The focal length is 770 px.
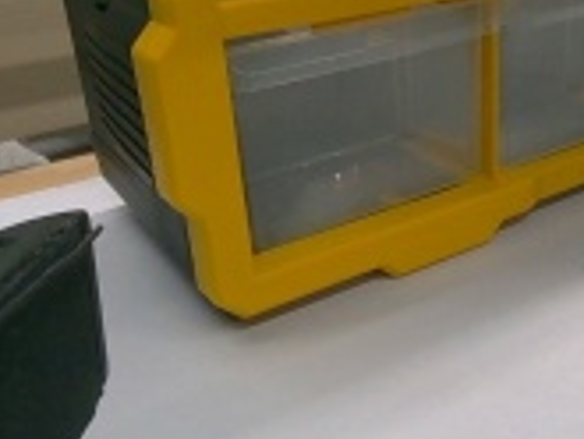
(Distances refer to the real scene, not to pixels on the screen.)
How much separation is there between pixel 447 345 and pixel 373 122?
0.090 m

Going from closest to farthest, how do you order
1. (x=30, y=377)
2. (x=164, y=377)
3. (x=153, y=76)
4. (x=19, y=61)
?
1. (x=30, y=377)
2. (x=153, y=76)
3. (x=164, y=377)
4. (x=19, y=61)

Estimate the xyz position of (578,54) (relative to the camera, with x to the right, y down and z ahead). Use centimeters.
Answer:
(13.3, -7.6, 34.1)

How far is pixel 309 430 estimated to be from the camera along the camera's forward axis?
239 millimetres

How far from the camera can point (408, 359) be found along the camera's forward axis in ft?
0.866

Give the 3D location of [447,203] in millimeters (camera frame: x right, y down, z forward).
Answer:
(65, -7, 316)

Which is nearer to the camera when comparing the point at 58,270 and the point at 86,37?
the point at 58,270

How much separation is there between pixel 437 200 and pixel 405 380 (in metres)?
0.091

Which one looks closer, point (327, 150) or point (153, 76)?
point (153, 76)

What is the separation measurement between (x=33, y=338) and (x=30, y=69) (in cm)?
131.3

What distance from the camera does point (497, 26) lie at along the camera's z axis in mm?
294

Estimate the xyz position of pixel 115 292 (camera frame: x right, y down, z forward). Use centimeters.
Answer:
(-7.1, 3.0, 32.8)

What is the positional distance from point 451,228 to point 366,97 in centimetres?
6.8

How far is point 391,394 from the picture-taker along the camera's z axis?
24.9 cm

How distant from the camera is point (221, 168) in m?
0.258

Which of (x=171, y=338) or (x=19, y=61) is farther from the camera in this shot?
(x=19, y=61)

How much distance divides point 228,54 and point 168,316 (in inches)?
4.36

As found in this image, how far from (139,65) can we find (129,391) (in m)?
0.108

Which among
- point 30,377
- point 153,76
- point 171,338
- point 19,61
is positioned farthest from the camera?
point 19,61

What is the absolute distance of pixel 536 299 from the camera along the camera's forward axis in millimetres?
288

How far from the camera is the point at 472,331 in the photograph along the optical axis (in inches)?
10.82

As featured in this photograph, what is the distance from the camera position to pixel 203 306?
310mm

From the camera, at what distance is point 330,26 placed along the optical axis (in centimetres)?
26.3
